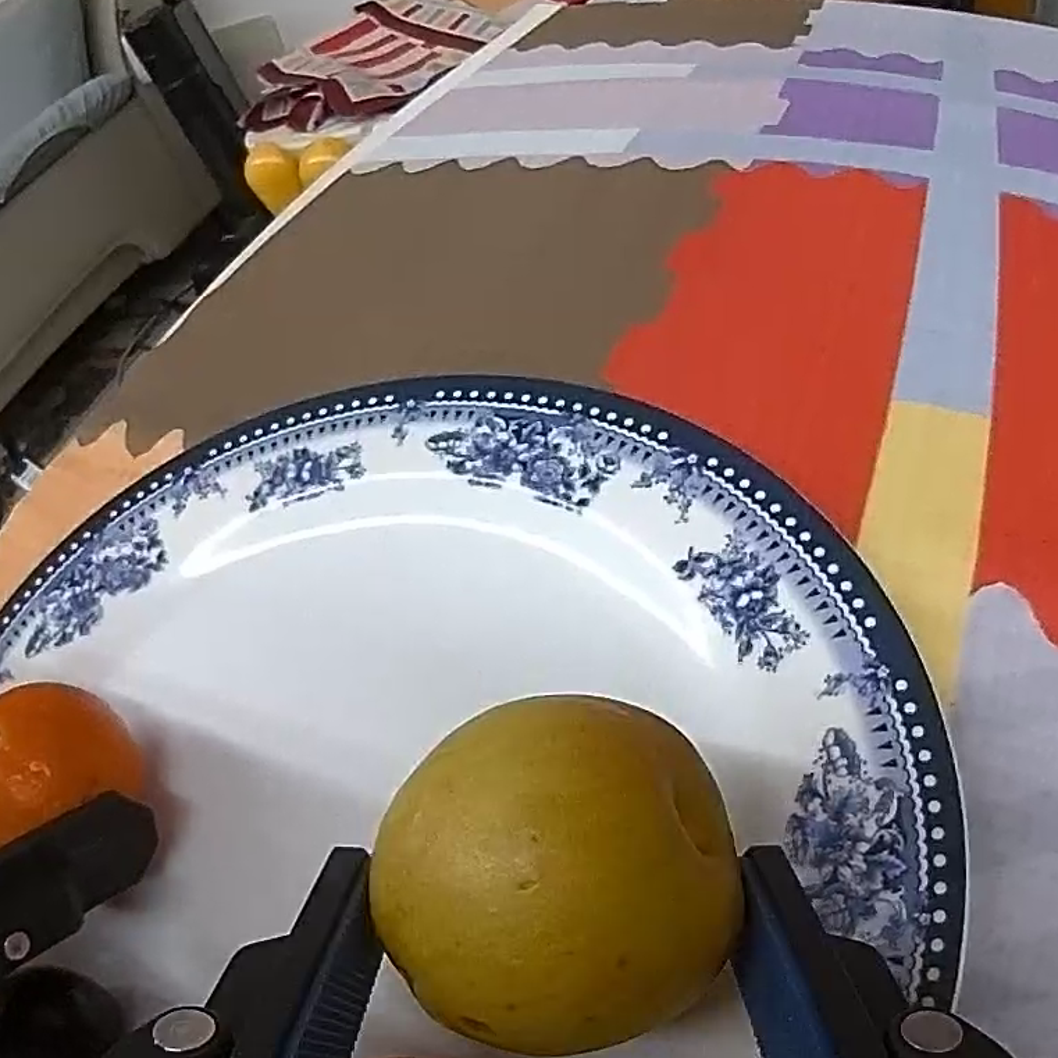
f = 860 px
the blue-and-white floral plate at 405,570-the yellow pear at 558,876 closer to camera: the yellow pear
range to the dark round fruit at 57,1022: 12 centimeters
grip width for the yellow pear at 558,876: 5 centimeters
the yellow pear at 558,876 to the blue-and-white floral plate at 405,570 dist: 10 centimeters
